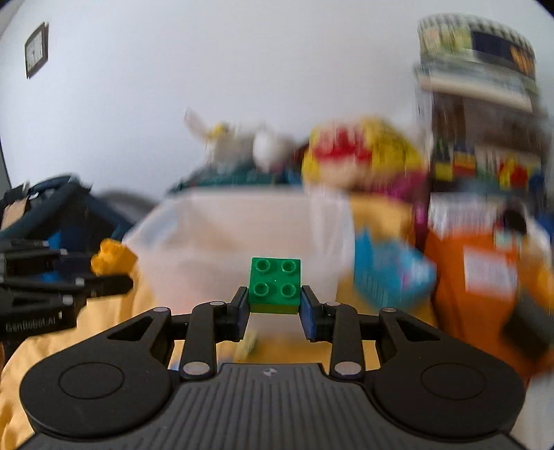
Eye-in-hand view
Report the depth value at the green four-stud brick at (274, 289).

13.4 cm.

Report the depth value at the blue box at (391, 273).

32.6 cm.

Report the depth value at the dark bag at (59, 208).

52.8 cm.

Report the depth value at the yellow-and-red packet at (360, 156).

43.7 cm.

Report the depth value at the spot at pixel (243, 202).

40.1 cm.

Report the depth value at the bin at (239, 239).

43.4 cm.

